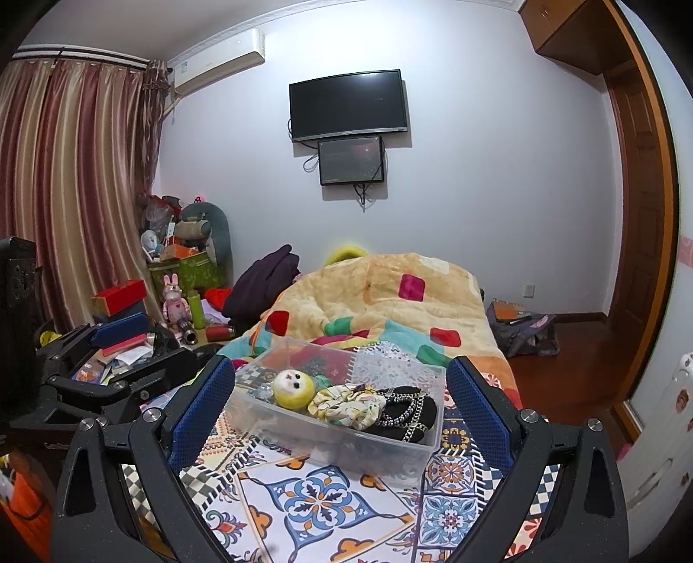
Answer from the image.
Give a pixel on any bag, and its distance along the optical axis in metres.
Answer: (519, 324), 1.23 m
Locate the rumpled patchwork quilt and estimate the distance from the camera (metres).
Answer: (389, 299), 0.84 m
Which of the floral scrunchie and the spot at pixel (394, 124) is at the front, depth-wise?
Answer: The floral scrunchie
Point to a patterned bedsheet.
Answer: (320, 507)
